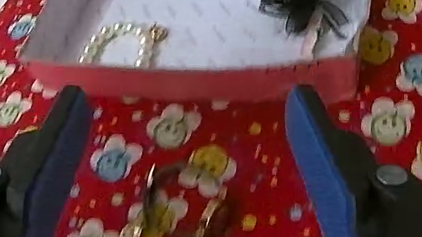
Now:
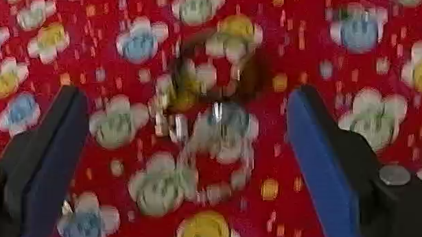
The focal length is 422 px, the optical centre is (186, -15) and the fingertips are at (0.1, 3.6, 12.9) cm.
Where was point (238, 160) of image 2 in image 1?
out of view
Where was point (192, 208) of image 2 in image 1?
out of view
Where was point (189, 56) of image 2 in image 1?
[161, 185]
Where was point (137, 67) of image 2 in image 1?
[111, 188]
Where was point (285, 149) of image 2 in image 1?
out of view
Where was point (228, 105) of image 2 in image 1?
out of view
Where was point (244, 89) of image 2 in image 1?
[212, 231]
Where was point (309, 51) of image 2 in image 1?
[281, 191]
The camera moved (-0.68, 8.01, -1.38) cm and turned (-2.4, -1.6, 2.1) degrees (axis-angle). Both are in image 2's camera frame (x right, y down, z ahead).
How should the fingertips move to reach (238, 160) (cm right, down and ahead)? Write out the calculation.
Same point in image 1: out of view, so can't triangulate
Depth by eye ≈ 22.5 cm
Right of the camera ≈ 3.0 cm
Down from the camera ≈ 10.0 cm
Offset = (right, down, depth) - fingertips = (3.0, 10.0, 22.5) - (0.1, 3.6, 12.9) = (2.9, 6.4, 9.6) cm
Would closing now pinch that exact spot? no
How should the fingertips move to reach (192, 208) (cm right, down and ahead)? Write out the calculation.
Same point in image 1: out of view, so can't triangulate
Depth by eye ≈ 20.9 cm
Right of the camera ≈ 0.3 cm
Down from the camera ≈ 12.3 cm
Offset = (right, down, depth) - fingertips = (0.3, 12.3, 20.9) - (0.1, 3.6, 12.9) = (0.2, 8.7, 8.0) cm
Would closing now pinch that exact spot? no
